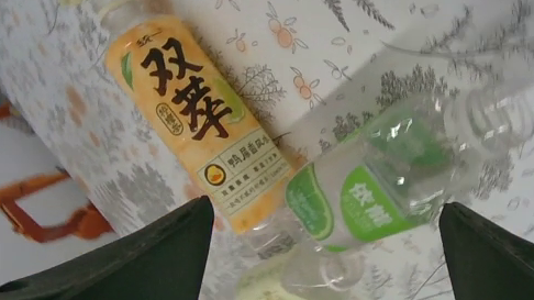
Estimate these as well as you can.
If someone behind the camera can't find the pale-labelled bottle at pixel (289, 287), should I say check to the left or right of the green label at pixel (370, 212)?

Left

Consider two claims. First: the pale-labelled bottle at pixel (289, 287) is farther from the lens than the green label at pixel (370, 212). Second: the green label at pixel (370, 212) is farther from the lens than the pale-labelled bottle at pixel (289, 287). Which one is correct, the second claim or the first claim?

The first claim

Which way does the yellow-orange bottle at pixel (192, 126) slide in the picture if it's pulled away from the pale-labelled bottle at pixel (289, 287), left or right?

Left

A point one quarter of the way from the green label at pixel (370, 212) toward the yellow-orange bottle at pixel (192, 126) lies on which side of the green label at pixel (370, 212), left or right?

Left

Using a heat-style depth colormap where near is light and far is dark, would the pale-labelled bottle at pixel (289, 287) or the green label at pixel (370, 212) be the lighter patch? Answer the pale-labelled bottle at pixel (289, 287) or the green label at pixel (370, 212).

The green label

